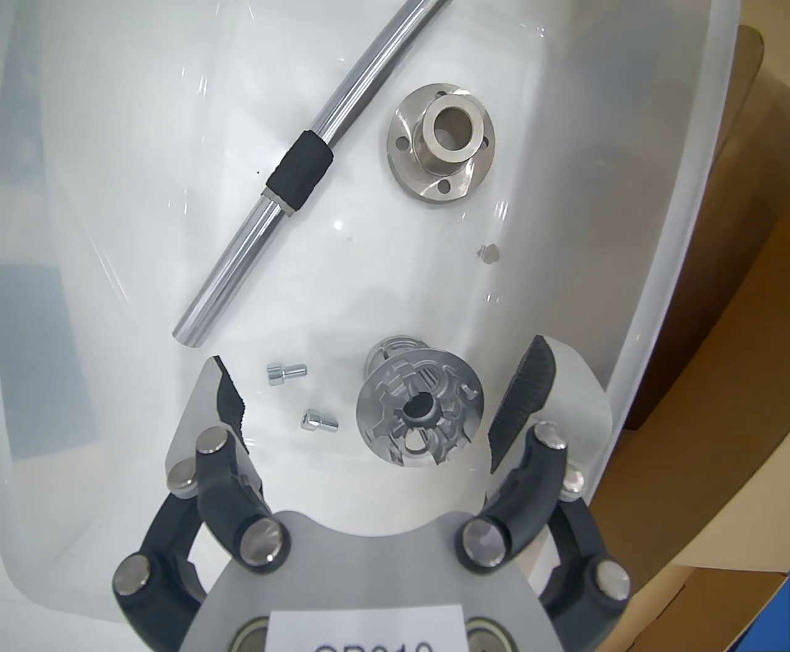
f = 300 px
The physical width of the ribbed cast-metal hub near x=395, y=401 comes out to 0.05 m.
The ribbed cast-metal hub near x=395, y=401 sits 0.11 m from the camera.
The distance of the flanged steel hub near x=425, y=154 from the ribbed cast-metal hub near x=395, y=401 is about 0.12 m.
The camera depth at the flanged steel hub near x=425, y=154 is 0.15 m.
